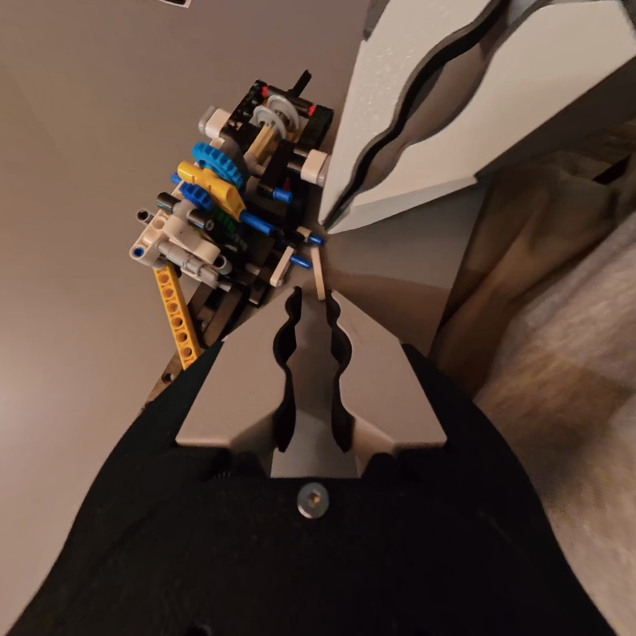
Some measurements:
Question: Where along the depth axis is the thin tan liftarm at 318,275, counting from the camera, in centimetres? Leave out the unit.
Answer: 15.5

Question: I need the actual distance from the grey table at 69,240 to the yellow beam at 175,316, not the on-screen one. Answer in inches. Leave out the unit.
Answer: 4.2

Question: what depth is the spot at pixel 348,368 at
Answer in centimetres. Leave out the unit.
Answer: 8.5

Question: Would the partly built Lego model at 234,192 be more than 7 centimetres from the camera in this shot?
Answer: Yes.

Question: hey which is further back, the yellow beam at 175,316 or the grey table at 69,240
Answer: grey table

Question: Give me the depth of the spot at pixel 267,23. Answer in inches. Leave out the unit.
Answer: 7.3

